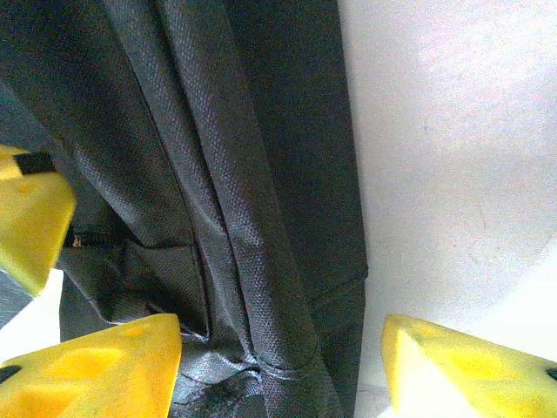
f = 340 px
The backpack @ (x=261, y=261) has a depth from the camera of 9.0 cm.
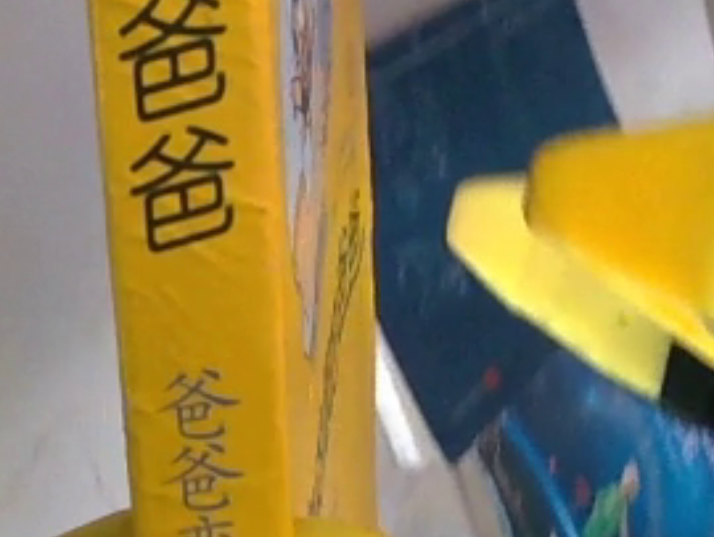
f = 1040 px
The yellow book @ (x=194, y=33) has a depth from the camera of 6.1 cm.
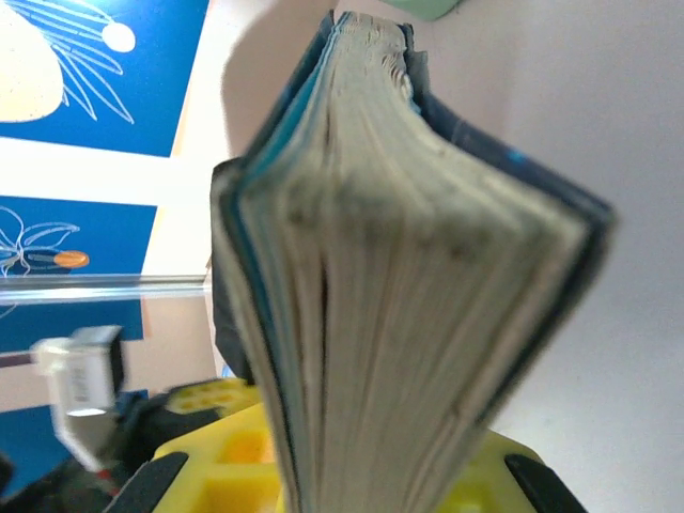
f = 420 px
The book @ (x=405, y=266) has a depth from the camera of 5.3 cm.
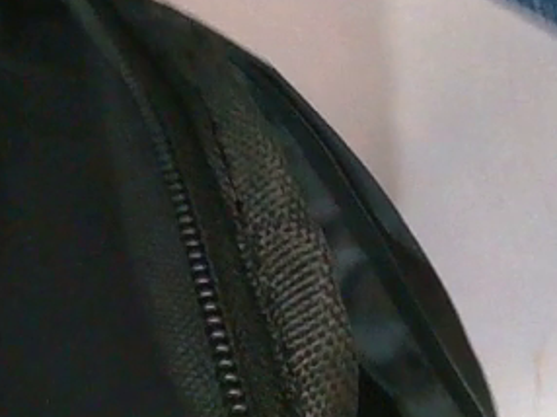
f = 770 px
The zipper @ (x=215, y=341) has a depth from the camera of 9.7 cm.
